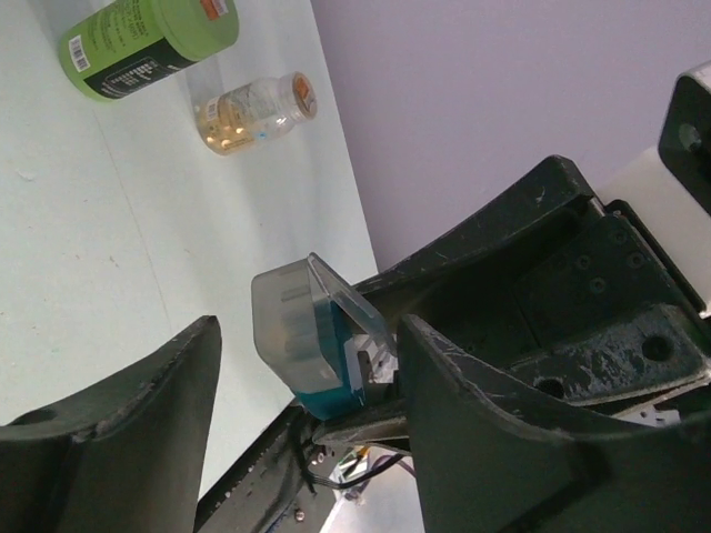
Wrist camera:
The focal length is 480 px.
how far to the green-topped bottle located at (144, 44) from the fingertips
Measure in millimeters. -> roughly 214 millimeters
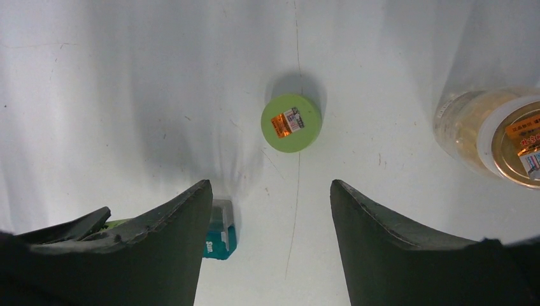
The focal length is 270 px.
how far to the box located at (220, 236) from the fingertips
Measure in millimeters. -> roughly 142 millimeters
